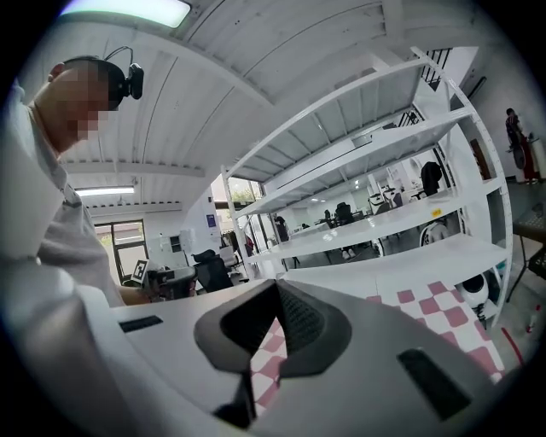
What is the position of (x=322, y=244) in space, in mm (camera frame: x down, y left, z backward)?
(153, -272, -717)

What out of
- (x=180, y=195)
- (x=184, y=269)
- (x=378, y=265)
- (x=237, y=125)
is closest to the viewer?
(x=184, y=269)

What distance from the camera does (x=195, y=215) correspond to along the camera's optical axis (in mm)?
3894

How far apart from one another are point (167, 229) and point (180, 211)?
0.718 meters

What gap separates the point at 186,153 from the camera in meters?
1.843

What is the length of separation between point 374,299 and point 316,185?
0.892m

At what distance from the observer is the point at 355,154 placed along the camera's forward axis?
0.569 metres

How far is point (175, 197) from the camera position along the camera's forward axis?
312.7 centimetres

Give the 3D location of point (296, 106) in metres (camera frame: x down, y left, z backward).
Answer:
(-1.445, -0.264, -1.347)

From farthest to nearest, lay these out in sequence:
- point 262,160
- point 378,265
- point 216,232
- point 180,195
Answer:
1. point 216,232
2. point 180,195
3. point 262,160
4. point 378,265

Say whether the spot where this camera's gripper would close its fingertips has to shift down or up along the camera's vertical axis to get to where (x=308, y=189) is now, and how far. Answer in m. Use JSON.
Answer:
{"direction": "up", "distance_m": 0.306}

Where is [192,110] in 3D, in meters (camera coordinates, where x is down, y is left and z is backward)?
(-1.349, 1.045, -1.166)

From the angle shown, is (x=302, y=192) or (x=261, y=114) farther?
(x=261, y=114)

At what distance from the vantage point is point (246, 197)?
5.666m

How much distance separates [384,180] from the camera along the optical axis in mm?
4451

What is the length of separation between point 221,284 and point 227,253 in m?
2.453

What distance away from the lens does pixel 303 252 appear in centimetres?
79.3

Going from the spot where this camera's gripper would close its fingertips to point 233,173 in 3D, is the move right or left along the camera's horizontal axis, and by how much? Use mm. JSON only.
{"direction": "left", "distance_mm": 396}

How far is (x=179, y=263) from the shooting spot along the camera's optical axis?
2806 millimetres

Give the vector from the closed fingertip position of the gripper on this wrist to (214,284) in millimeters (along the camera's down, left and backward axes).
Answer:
(766, 749, -1296)

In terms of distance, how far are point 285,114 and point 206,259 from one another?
2.201 m

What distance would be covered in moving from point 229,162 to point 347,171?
210.8 cm

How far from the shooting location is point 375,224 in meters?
0.635

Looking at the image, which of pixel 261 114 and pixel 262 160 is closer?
pixel 262 160

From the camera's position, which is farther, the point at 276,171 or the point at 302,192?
the point at 276,171

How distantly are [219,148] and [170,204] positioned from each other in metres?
2.653

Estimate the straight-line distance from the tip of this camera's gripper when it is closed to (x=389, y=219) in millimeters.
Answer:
832
